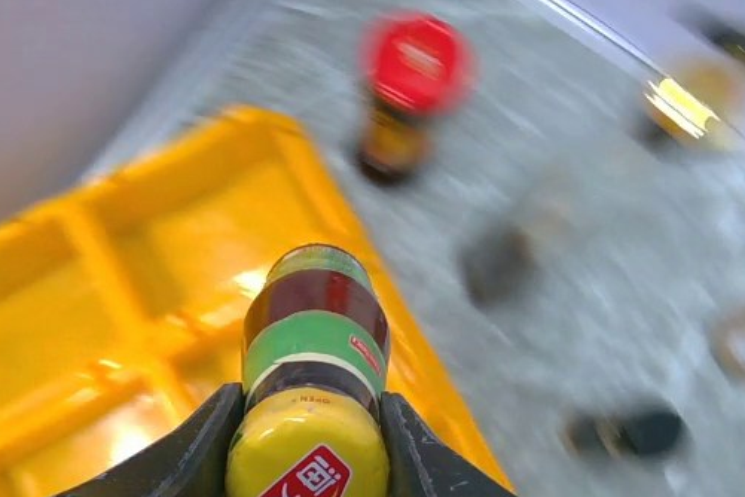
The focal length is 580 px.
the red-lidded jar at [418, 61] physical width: 6 centimeters
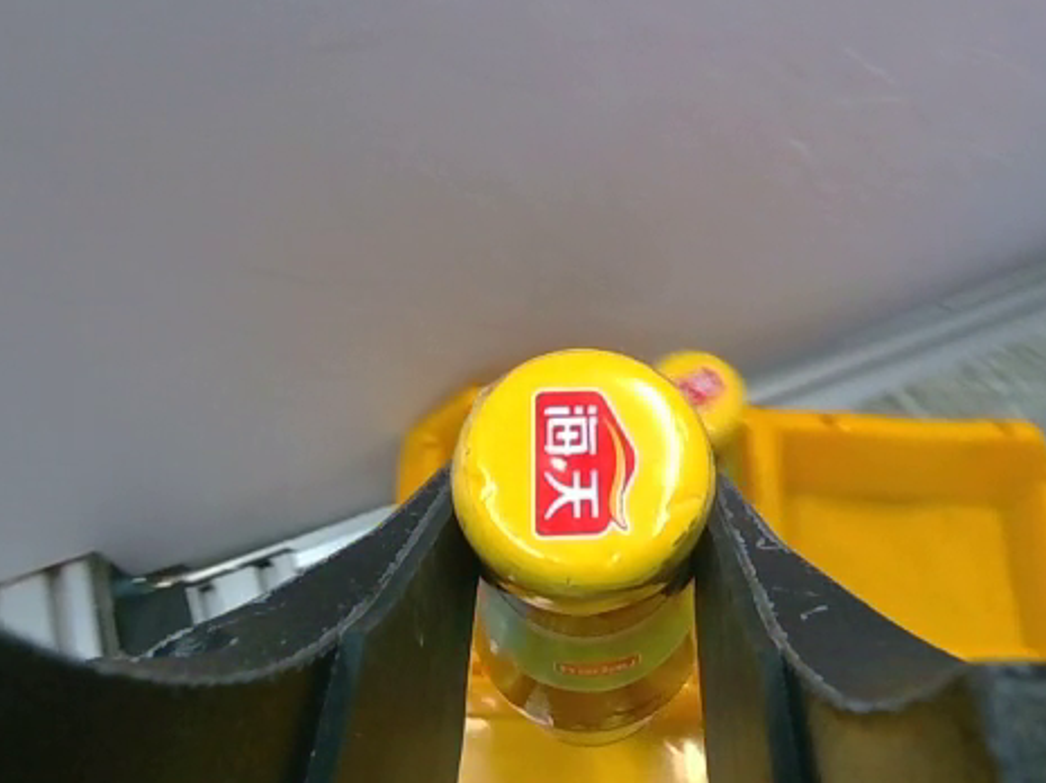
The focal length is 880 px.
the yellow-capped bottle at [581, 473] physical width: 3 centimeters
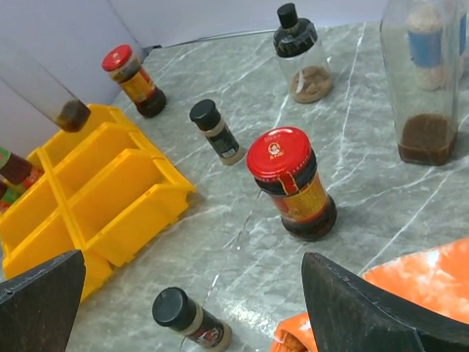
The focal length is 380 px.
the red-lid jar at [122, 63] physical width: 5 centimeters
